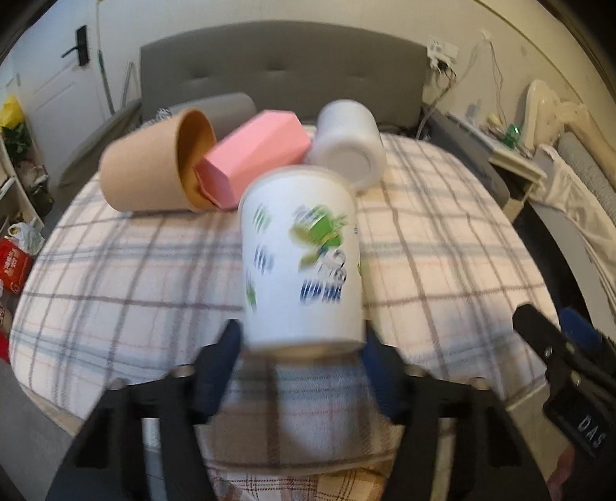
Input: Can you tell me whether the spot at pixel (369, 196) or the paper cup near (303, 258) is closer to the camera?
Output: paper cup near (303, 258)
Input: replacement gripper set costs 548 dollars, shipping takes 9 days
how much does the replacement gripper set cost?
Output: 548 dollars
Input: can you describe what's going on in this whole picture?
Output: a black two-jawed gripper is over a surface covered in plaid cloth, with an upside-down white printed cup between its jaws. behind it are a tan cup, a pink faceted container, a grey cylinder and another white cup lying around. there's a grey padded headboard at the back, a white door on the left and some clutter on both sides.
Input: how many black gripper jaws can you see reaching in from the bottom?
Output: there are two jaws.
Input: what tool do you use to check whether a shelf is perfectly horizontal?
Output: a spirit level
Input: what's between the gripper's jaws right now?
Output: a white cup with a green cartoon print
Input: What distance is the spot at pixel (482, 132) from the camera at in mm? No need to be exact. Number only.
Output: 732
